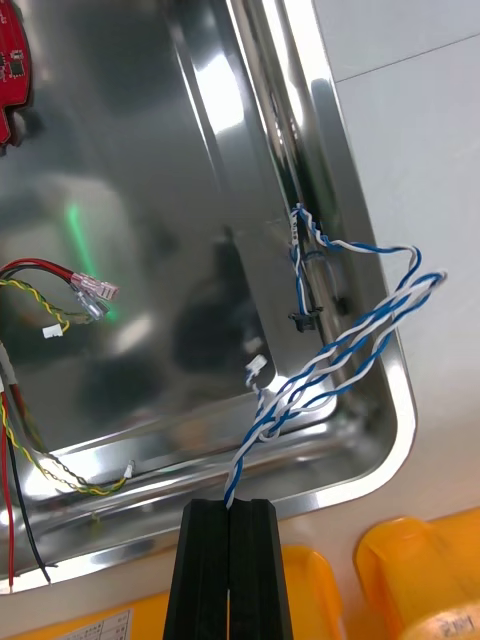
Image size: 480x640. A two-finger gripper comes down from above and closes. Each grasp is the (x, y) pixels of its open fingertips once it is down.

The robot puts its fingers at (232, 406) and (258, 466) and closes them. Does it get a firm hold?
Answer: Yes

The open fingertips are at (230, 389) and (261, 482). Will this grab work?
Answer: Yes

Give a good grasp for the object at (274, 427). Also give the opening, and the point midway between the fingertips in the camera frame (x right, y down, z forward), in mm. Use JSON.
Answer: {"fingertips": [[211, 457], [274, 447]], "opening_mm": 29, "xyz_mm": [5, 61, 182]}

